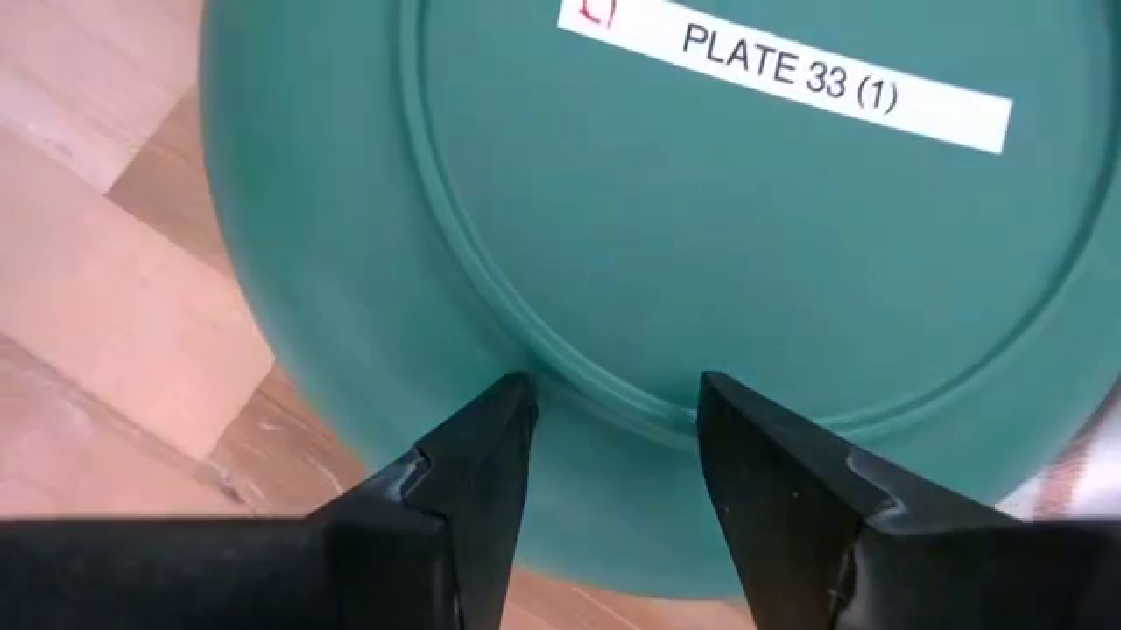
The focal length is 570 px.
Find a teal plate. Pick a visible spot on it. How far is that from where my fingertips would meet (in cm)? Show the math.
Where the fingertips would meet: pixel (613, 410), depth ≈ 10.9 cm
Teal plate: pixel (515, 200), depth ≈ 12.1 cm
Forward = object depth − fingertip depth = 12.1 − 10.9 = 1.2 cm
Right of the fingertips ≈ -2.0 cm
Down from the fingertips ≈ -4.3 cm
Total distance = √(forward² + right² + down²) = √(1.2² + (-2.0)² + (-4.3)²) = 4.9 cm
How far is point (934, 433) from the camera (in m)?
0.134
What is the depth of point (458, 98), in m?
0.119
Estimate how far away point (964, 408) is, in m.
0.136
